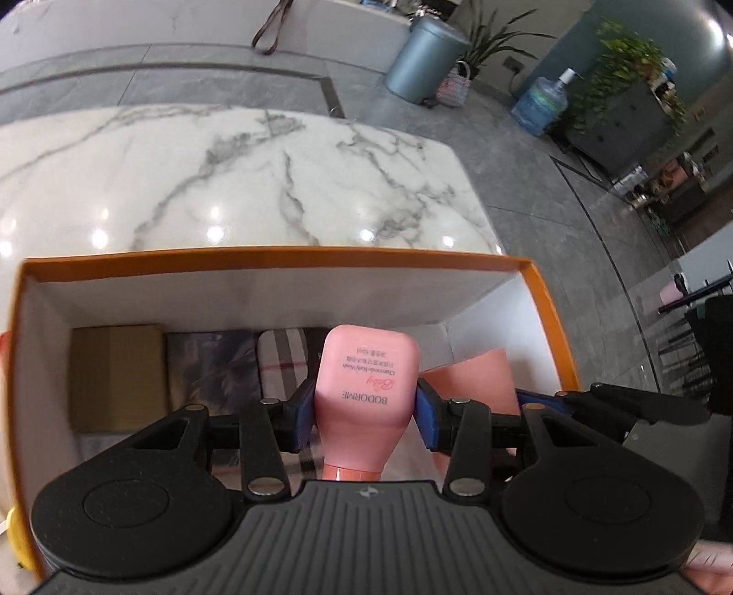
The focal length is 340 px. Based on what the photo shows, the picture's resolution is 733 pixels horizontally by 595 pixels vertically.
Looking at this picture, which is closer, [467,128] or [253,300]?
[253,300]

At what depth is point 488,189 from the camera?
1.282 meters

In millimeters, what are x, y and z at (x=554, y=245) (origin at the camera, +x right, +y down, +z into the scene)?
(834, -272, 1345)

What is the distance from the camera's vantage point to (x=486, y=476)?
0.062 m

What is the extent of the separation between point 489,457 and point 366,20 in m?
1.664

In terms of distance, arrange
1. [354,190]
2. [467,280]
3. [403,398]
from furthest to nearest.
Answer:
[354,190]
[467,280]
[403,398]

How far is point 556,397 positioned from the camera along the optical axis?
0.172 m

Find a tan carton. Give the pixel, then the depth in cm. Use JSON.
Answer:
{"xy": [117, 375], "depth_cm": 14.4}

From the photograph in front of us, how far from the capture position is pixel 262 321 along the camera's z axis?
8.11 inches

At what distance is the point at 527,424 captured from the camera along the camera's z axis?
82mm

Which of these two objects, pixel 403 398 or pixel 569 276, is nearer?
pixel 403 398

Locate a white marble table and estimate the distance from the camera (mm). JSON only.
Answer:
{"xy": [229, 183], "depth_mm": 284}

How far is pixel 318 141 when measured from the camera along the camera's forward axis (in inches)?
14.09

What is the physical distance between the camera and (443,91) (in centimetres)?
142.2

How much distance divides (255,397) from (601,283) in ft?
5.843

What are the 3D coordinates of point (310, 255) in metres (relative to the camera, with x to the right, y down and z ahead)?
(-0.025, -0.023, 0.150)

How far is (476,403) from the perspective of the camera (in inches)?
3.97

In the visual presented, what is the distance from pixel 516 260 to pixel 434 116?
147.5cm

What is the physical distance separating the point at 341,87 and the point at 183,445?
147.1 cm

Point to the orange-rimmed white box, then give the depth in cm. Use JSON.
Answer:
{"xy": [275, 256], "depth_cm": 14.3}

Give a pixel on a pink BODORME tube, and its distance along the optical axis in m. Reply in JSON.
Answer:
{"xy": [367, 394], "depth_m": 0.131}
